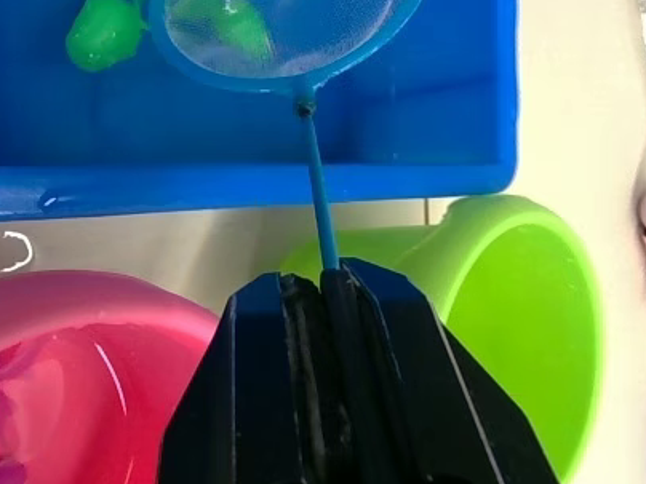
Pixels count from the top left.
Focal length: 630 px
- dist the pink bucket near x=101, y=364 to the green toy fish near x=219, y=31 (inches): 4.1
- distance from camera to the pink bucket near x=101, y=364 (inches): 7.4
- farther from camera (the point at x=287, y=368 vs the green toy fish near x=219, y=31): green toy fish near x=219, y=31
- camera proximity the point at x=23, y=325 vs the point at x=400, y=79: point at x=23, y=325
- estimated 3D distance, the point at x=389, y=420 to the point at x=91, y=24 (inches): 6.3
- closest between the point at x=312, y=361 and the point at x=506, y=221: point at x=312, y=361
